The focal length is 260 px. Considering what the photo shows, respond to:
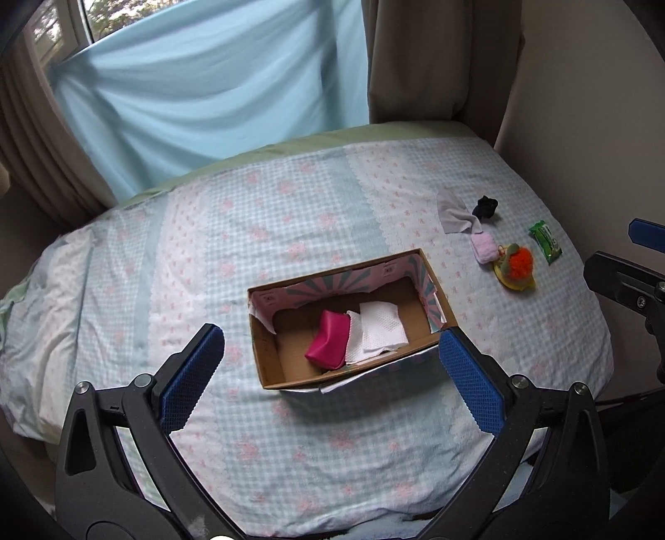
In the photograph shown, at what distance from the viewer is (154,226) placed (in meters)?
0.651

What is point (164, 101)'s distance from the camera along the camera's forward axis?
27.10 inches

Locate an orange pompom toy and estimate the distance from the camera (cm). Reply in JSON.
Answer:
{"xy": [518, 263], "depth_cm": 43.5}

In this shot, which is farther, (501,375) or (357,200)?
(357,200)

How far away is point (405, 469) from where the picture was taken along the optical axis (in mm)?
312

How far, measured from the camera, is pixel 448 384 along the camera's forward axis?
391 millimetres

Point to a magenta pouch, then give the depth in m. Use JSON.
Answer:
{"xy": [328, 344], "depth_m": 0.409}

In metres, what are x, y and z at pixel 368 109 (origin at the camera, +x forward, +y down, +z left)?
(0.825, -0.535, -0.128)

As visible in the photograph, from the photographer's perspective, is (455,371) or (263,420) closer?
(455,371)

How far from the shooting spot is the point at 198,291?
53.2cm

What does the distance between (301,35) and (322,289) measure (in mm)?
865

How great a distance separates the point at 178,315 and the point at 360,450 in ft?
1.559

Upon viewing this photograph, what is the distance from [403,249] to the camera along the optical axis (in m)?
0.553

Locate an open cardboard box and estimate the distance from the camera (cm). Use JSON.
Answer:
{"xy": [332, 278], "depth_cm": 44.4}

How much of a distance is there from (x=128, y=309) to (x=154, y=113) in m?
0.749

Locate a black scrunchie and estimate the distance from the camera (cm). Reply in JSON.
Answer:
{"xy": [487, 207], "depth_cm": 54.5}

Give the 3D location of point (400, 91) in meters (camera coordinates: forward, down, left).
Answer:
(0.730, -0.564, -0.230)

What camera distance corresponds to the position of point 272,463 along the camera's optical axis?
333 mm

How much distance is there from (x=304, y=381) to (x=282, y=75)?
97.0 centimetres

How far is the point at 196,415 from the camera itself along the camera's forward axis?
38.1 cm

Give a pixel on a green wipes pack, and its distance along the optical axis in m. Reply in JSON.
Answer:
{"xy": [546, 241], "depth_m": 0.489}

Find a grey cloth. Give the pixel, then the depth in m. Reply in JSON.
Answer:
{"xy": [452, 214], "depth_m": 0.588}

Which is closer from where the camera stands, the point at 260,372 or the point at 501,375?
the point at 501,375
